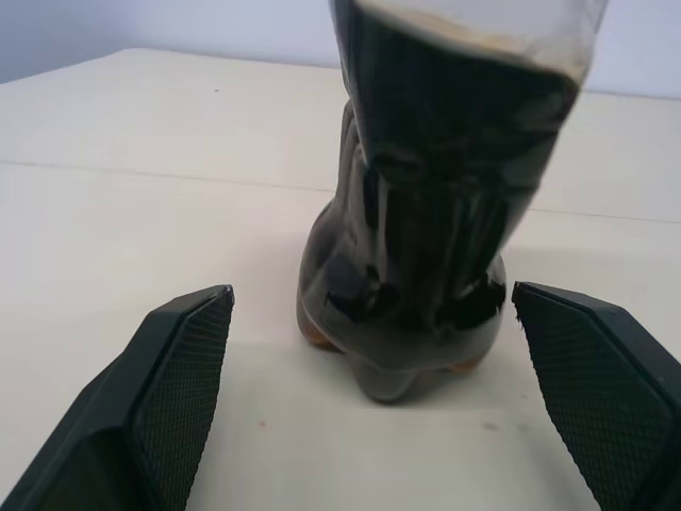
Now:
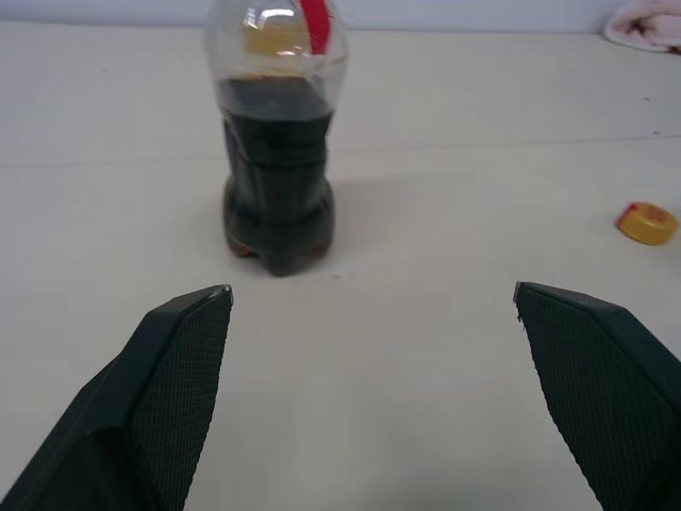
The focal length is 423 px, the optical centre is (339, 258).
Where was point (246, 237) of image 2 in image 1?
[331, 321]
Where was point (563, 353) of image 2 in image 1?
on the gripper
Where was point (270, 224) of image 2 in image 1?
[385, 305]
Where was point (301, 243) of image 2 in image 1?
[437, 354]
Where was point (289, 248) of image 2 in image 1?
[411, 360]
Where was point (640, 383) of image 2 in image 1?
on the gripper
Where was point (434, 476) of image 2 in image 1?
out of view
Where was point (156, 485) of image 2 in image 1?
on the gripper
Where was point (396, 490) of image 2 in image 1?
out of view
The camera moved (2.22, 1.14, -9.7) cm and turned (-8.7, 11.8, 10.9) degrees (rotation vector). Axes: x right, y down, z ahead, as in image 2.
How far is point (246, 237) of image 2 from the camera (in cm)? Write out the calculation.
Same point in image 1: (331, 321)
Lens distortion: small
With the camera's turn undone = (331, 321) rotated by (8.7, -11.8, -10.9) degrees = (249, 266)
Disparity in y = 266 - 237 = 29 px
Pixels from centre = 266 - 258 = 8 px
Depth = (focal length * move down - pixels from centre * move ahead) / disparity = (423 * 1.14 - 8 * (-9.7)) / 29 = (482.22 - (-77.6)) / 29 = 559.82 / 29 = 19.3 cm
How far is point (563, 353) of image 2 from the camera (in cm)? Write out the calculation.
Same point in image 1: it moves with the camera, so can't triangulate
Depth by eye ≈ 8.2 cm
